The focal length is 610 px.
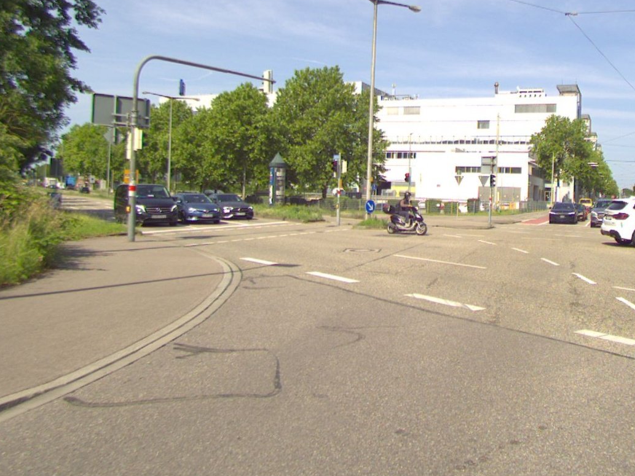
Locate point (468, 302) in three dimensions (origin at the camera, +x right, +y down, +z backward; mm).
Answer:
(2143, 880, -8473)

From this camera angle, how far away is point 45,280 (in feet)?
31.8

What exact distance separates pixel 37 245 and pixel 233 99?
187ft

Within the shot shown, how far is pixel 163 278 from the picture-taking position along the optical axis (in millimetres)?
10615

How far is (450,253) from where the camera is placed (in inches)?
614

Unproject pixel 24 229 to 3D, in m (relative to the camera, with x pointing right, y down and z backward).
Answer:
(-4.68, -0.15, -10.48)

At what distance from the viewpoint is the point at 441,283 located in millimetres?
10380

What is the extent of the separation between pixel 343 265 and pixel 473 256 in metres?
3.89

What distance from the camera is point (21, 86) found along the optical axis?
87.7 feet

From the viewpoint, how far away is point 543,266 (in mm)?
12885

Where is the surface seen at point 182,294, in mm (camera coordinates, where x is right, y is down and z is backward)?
(-1894, 772, -9090)

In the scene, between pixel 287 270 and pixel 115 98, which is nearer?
pixel 287 270

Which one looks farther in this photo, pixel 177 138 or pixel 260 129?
pixel 177 138

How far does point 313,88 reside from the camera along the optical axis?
221 ft

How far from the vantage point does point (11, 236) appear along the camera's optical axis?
9.93m

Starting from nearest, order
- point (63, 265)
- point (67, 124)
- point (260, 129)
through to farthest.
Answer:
point (63, 265) < point (67, 124) < point (260, 129)

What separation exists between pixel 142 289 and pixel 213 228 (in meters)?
17.4

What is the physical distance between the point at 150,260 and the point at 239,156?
180 feet

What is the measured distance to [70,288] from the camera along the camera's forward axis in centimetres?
908

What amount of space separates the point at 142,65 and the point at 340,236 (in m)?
8.26

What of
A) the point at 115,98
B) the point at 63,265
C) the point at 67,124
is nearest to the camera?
the point at 63,265

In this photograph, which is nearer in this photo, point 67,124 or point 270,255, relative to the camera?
point 270,255

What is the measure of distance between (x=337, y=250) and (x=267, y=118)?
48.8 meters
